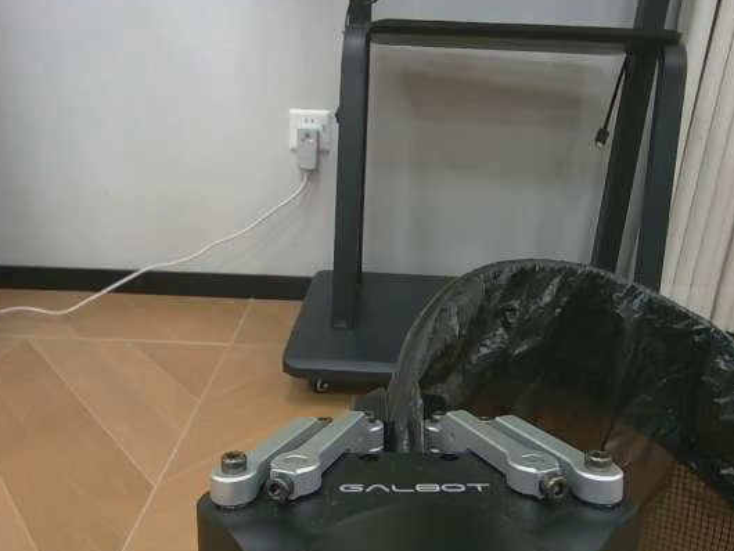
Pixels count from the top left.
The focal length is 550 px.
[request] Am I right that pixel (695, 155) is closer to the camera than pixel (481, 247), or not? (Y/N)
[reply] Y
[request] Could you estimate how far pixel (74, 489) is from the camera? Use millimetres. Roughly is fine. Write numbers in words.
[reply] Six hundred ninety millimetres
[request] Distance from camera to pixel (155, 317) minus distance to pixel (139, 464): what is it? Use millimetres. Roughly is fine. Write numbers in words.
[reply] Four hundred thirty-four millimetres
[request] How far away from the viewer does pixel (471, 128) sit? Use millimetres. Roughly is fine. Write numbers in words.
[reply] One thousand one hundred sixty-three millimetres
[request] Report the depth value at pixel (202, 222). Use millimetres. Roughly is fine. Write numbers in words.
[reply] One thousand two hundred thirty-seven millimetres
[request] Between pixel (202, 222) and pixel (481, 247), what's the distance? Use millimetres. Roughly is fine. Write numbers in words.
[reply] Six hundred thirty-six millimetres
